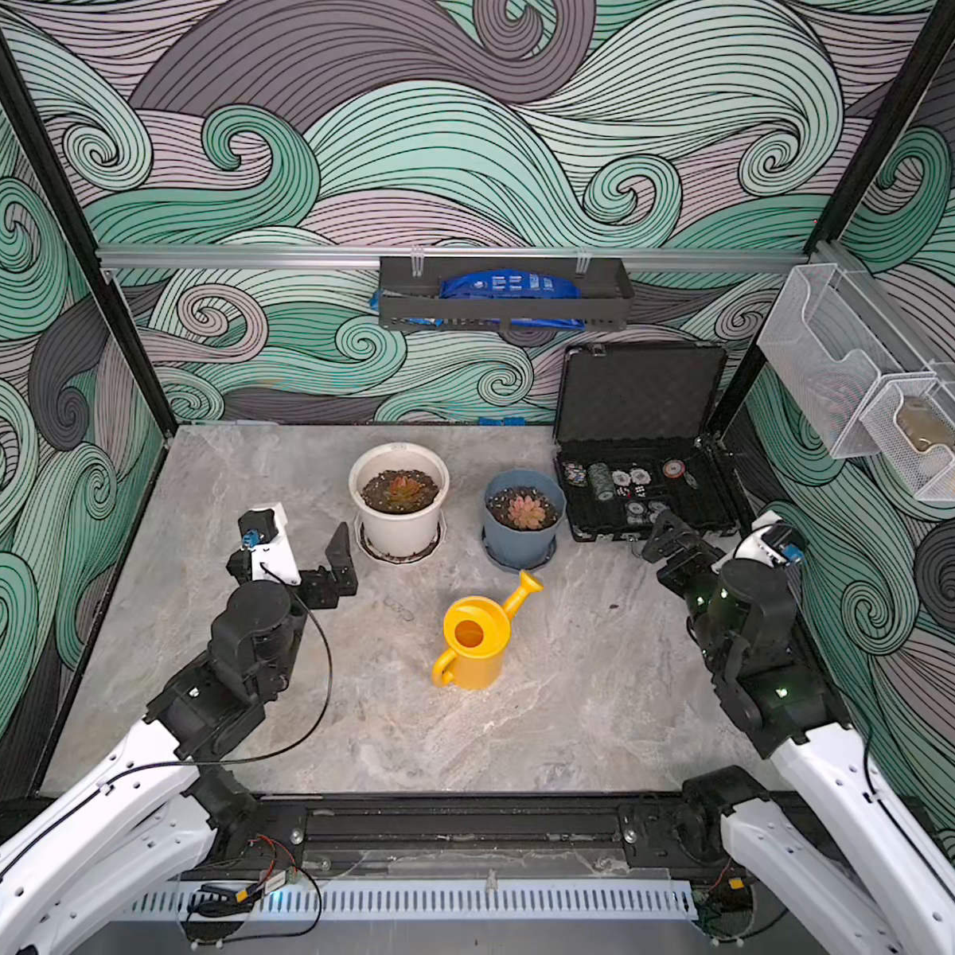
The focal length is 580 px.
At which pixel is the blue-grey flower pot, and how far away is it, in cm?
(524, 550), 96.8 cm
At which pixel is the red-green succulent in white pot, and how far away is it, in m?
(393, 491), 0.979 m
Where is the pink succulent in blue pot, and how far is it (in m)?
(525, 512), 0.958 m
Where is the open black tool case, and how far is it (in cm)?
(633, 420), 112.3 cm
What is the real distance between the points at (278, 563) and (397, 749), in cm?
38.3
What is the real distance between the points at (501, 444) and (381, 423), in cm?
26.5
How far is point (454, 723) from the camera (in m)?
0.846
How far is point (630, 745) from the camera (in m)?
0.825
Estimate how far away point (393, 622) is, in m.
0.944
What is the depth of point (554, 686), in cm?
88.1
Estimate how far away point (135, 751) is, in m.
0.493
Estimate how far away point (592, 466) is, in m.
1.118
